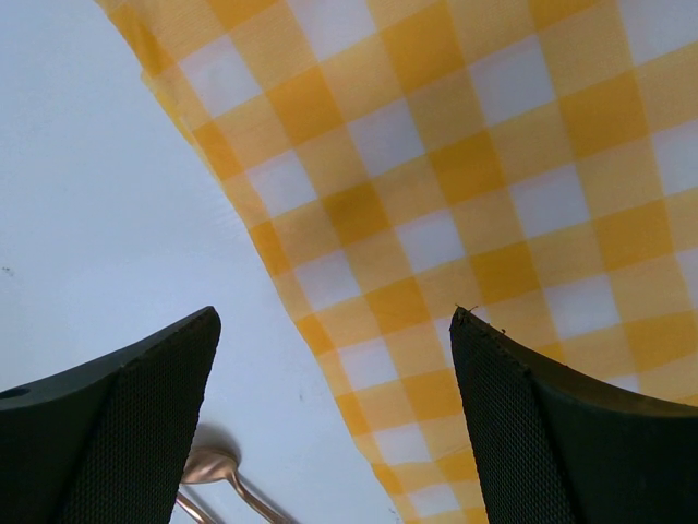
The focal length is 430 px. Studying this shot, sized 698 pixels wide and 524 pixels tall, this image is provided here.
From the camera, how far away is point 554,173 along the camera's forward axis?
171mm

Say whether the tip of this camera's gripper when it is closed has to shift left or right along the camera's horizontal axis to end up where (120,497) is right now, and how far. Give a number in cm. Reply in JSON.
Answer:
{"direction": "left", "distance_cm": 4.1}

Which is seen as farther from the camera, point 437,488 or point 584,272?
point 437,488

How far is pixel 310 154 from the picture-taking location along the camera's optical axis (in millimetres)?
187

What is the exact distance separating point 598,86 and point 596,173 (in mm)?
32

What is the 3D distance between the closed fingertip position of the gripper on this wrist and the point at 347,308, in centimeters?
6.3

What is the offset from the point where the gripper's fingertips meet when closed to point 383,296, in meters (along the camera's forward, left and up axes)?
(0.058, -0.023, 0.002)

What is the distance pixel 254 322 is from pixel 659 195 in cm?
19.5

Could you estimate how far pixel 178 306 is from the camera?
242 millimetres

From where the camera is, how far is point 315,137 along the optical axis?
183 millimetres

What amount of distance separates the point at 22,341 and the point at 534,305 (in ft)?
1.034

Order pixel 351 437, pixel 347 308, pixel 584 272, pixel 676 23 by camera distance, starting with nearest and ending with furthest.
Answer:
pixel 676 23 < pixel 584 272 < pixel 347 308 < pixel 351 437

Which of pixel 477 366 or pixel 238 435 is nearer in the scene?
pixel 477 366

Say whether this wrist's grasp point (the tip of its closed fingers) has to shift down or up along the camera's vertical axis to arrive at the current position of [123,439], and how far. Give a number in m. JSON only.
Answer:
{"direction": "down", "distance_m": 0.020}

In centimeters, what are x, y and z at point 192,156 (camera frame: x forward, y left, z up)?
(20.2, 7.4, 5.2)

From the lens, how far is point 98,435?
8.0 centimetres

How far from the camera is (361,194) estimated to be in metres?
0.190

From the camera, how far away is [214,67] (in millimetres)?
174

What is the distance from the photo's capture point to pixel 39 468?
65 millimetres

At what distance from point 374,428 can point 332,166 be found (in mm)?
142

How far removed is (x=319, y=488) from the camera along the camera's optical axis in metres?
0.280

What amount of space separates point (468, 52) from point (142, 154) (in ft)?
0.509

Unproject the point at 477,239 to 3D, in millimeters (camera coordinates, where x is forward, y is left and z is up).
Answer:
(189, -56, 12)

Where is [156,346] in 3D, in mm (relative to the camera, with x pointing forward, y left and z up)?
(105, 47, -20)

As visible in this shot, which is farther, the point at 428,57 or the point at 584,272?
the point at 584,272

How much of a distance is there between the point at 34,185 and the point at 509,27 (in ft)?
0.798

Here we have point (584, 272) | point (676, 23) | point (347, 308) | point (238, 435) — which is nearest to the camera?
point (676, 23)
